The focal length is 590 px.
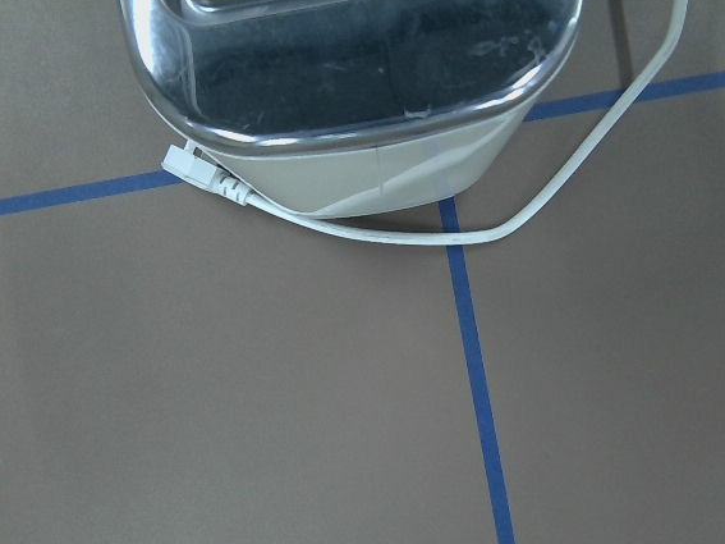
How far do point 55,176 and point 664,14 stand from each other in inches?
15.49

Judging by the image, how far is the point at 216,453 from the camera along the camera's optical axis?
1.208 feet

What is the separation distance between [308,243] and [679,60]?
0.254 metres

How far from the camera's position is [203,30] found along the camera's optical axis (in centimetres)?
19.1

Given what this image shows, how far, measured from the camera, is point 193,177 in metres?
0.350

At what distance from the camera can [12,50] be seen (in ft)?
1.272

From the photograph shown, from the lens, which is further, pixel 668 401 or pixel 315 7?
pixel 668 401

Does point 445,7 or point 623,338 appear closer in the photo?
point 445,7

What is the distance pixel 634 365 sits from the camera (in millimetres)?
355

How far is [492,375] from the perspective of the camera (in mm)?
360

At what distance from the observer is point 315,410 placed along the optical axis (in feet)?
1.200

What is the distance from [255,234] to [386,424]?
0.143 m

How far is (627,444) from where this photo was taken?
35.3cm

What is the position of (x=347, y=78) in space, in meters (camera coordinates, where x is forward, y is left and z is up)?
(0.187, 0.005, 0.061)

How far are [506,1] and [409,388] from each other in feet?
0.777

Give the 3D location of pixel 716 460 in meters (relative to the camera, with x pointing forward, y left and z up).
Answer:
(0.349, -0.213, -0.113)

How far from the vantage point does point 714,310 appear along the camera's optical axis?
0.353m

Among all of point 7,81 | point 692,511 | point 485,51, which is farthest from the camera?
point 7,81

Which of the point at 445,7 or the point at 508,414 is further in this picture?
the point at 508,414

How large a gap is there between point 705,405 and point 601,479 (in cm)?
7.7

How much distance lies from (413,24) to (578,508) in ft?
0.982

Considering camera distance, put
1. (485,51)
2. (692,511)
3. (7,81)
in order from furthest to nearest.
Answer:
(7,81)
(692,511)
(485,51)

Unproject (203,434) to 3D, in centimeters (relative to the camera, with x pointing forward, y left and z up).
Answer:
(36.9, 9.8, -10.1)
